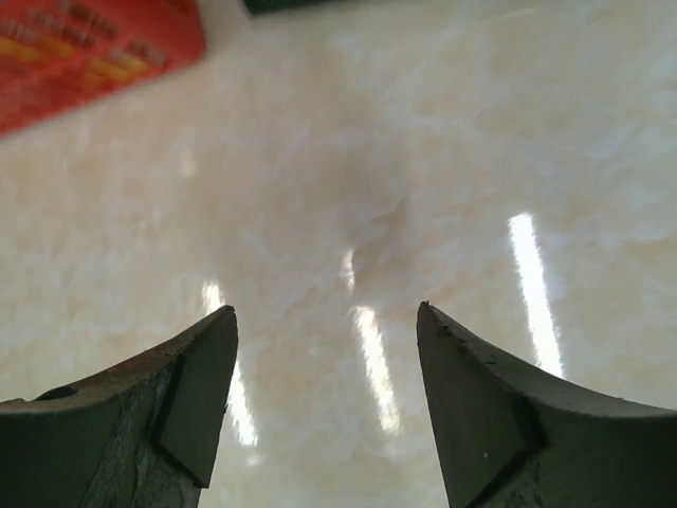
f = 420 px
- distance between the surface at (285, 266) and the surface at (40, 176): 20.3 centimeters
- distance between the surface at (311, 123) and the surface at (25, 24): 14.6 centimeters
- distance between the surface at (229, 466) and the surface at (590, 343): 25.1 centimeters
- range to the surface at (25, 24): 18.3 centimeters
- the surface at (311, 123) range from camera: 26.0 centimeters
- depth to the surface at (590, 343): 23.6 centimeters
